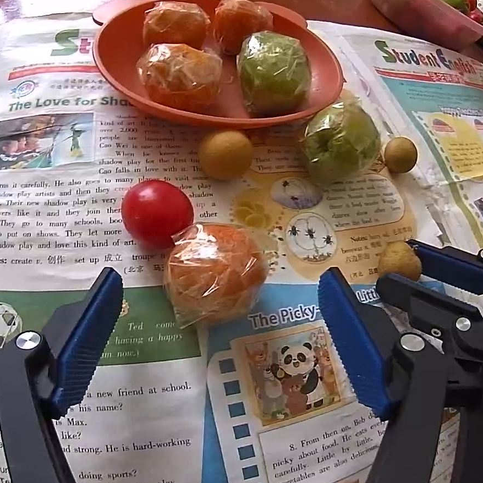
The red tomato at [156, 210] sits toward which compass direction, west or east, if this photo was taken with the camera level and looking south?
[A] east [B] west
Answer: [A]
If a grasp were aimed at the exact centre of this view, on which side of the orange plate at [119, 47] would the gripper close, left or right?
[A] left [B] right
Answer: [B]
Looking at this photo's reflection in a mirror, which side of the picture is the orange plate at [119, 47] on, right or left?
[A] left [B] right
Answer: [B]
